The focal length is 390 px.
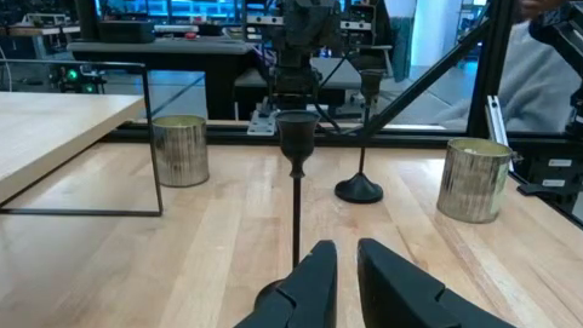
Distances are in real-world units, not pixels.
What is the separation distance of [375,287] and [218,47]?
109.0 centimetres

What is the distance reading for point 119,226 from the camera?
0.466m

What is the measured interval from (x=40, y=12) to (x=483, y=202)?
507.6cm

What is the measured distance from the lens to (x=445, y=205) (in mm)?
508

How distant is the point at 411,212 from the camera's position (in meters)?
0.516

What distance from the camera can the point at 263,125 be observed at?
81.9 cm

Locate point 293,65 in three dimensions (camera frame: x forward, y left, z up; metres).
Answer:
(0.694, -0.005, 0.170)

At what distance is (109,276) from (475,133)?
0.686 metres

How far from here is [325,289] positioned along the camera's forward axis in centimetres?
7.3

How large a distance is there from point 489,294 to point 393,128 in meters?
0.499

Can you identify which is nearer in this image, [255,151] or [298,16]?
[298,16]

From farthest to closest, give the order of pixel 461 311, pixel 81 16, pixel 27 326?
pixel 81 16, pixel 27 326, pixel 461 311

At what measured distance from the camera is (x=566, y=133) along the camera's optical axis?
0.781 m

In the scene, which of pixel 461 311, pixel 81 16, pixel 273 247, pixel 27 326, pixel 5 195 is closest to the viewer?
pixel 461 311

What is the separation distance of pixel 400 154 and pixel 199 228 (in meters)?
0.426

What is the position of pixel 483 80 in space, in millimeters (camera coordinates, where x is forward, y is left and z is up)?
(734, -363, 158)

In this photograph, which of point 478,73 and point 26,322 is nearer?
point 26,322

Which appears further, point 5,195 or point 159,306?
point 159,306

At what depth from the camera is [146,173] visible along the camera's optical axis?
0.614m

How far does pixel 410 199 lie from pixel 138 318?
383 millimetres

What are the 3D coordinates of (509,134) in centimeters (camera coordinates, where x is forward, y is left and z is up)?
(79.7, -45.3, 6.0)

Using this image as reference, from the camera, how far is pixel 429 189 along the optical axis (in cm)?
58.6

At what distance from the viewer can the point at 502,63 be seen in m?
0.724
